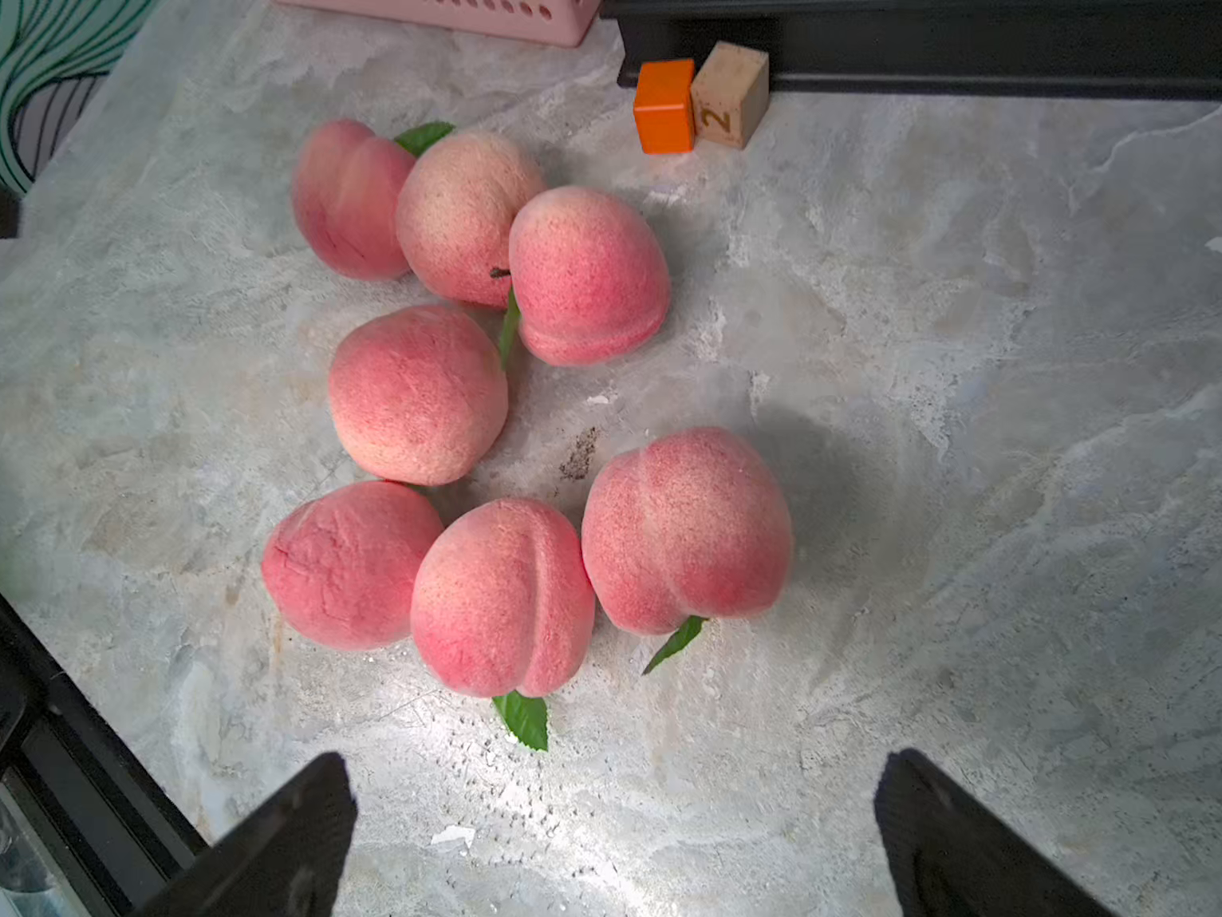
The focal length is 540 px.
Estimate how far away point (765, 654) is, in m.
0.232
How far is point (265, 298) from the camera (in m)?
0.362
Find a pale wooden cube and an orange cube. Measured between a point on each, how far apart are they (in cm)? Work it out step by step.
Pale wooden cube: pixel (728, 94), depth ≈ 27.0 cm
Orange cube: pixel (666, 107), depth ≈ 28.0 cm
Difference across the image ≈ 3.0 cm
Depth difference = 28.0 − 27.0 = 1.0 cm
Straight-line distance = √(difference across the image² + depth difference²) = √(3.0² + 1.0²) = 3.2 cm
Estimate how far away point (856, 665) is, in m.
0.223
